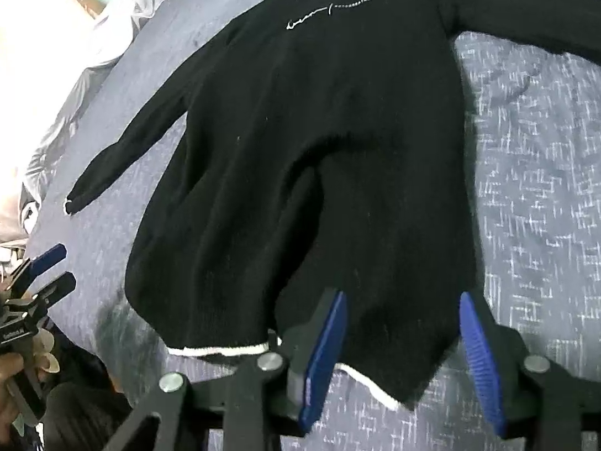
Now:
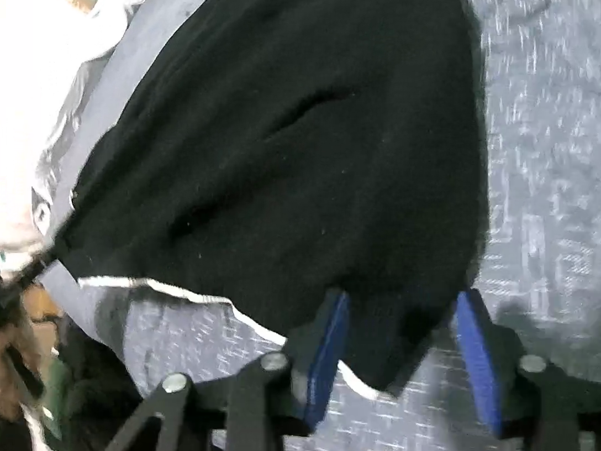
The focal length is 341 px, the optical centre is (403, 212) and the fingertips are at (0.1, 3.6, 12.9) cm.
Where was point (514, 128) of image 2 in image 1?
[485, 200]
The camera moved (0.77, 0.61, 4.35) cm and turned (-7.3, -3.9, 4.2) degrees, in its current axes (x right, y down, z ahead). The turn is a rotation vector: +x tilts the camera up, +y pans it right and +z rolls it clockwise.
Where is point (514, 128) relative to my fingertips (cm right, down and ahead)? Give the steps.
In image 1: (485, 200)
Lens distortion: too large to triangulate
Depth by eye ≈ 18.6 cm
Right of the camera ≈ 6.4 cm
Down from the camera ≈ -4.8 cm
Offset = (right, down, depth) − fingertips = (6.4, -4.8, 18.6) − (0.1, 3.6, 12.9) = (6.3, -8.4, 5.7) cm
Would closing now pinch that exact spot? no
